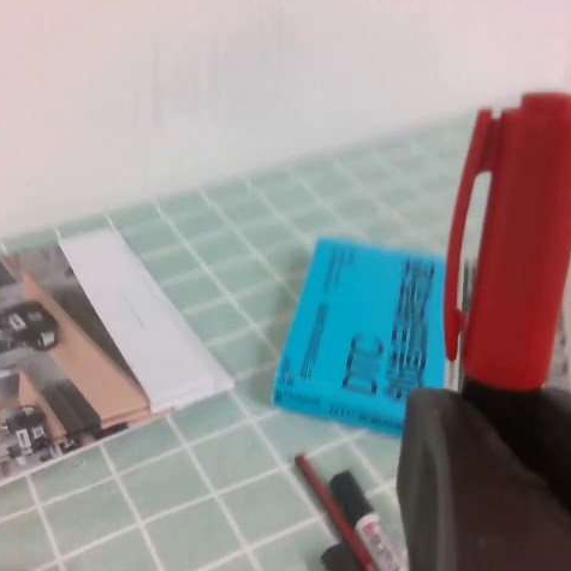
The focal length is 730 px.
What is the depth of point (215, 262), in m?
0.62
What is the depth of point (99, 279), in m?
0.59
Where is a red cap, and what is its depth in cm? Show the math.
Position in the image: (522, 241)
Edges: (483, 384), (541, 92)
Apparent size = √((541 − 483)² + (384 − 92)²) = 298 px
True size ≈ 4.2 cm
Distance = focal length × true size / apparent size = 730 × 4.2 / 298 = 10.3 cm
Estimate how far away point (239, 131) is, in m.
0.69
